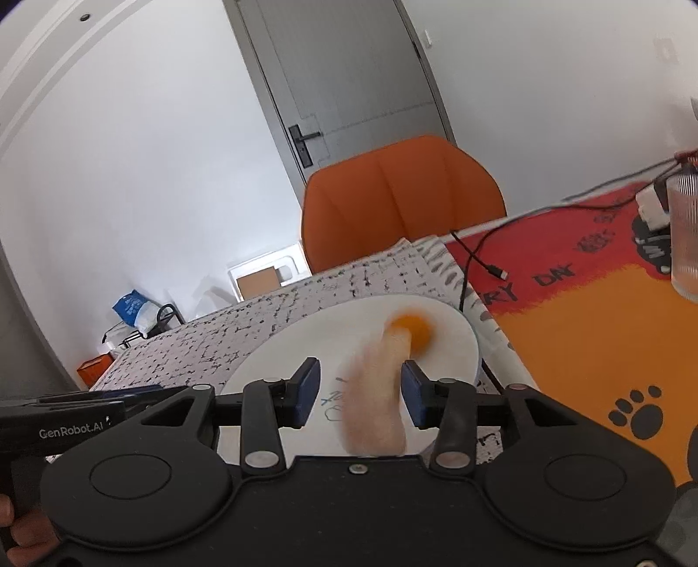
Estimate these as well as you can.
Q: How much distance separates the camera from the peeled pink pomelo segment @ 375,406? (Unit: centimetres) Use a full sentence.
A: Seen from the camera, the peeled pink pomelo segment @ 375,406 lies at a depth of 11.8 centimetres.
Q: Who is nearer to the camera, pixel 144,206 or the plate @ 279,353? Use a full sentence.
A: Checking pixel 144,206 against the plate @ 279,353, the one with less depth is the plate @ 279,353.
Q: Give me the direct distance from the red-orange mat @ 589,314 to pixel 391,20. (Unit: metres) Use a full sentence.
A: The actual distance between the red-orange mat @ 589,314 and pixel 391,20 is close to 1.771 metres.
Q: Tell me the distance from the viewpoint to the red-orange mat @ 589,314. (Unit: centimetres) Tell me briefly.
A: The depth of the red-orange mat @ 589,314 is 23.4 centimetres.
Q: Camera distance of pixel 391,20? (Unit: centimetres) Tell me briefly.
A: The distance from the camera to pixel 391,20 is 127.9 centimetres.
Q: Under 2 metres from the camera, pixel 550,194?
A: yes
